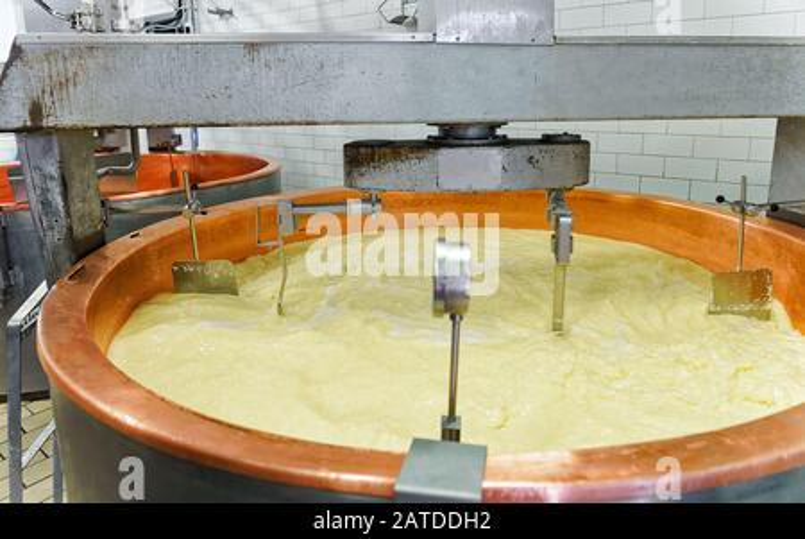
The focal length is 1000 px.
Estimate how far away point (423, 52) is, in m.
2.43
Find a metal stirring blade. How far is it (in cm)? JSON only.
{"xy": [741, 280], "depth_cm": 300.6}
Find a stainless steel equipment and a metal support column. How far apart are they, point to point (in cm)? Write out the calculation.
Stainless steel equipment: at (467, 162), depth ≈ 259.7 cm
Metal support column: at (63, 196), depth ≈ 286.4 cm
Offset in the image plane ≈ 114.7 cm
Depth offset = 286.4 − 259.7 = 26.7 cm
Straight-line distance = √(offset in the image plane² + depth offset²) = √(114.7² + 26.7²) = 117.8 cm
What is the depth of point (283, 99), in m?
2.42
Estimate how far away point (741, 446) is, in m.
1.97
